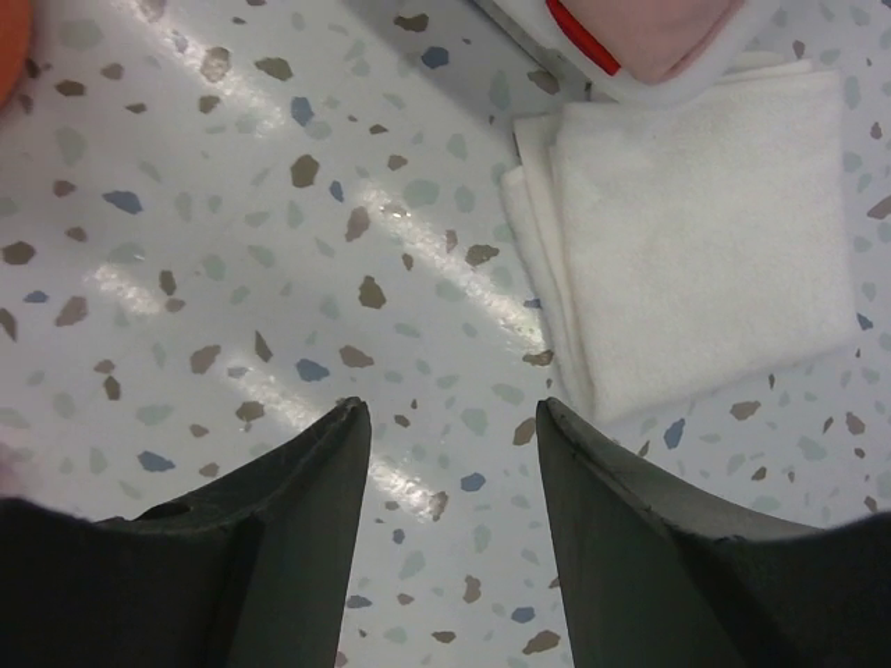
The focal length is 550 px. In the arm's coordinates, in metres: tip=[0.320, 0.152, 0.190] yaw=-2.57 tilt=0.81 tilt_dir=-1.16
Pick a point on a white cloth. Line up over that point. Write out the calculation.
White cloth: at (682, 240)
Spot straight below the gripper: (402, 348)
Gap right in the image ≈ 0.159 m
Gap up in the image ≈ 0.064 m
Image right, in the arm's axes = (cos(yaw), sin(yaw)) = (cos(-2.57), sin(-2.57)) = (-0.841, -0.541)
Image up, in the arm's axes = (-sin(yaw), cos(yaw)) = (0.541, -0.841)
Move = gap right · image right + gap up · image up = 0.159 · (-0.841, -0.541) + 0.064 · (0.541, -0.841) = (-0.099, -0.140) m
Goal = tip + move = (0.320, 0.152) + (-0.099, -0.140) = (0.221, 0.012) m
Length of the move = √((-0.099)² + (-0.140)²) = 0.171 m
Already lined up (within 0.02 m)? 0.171 ≥ 0.02, so no
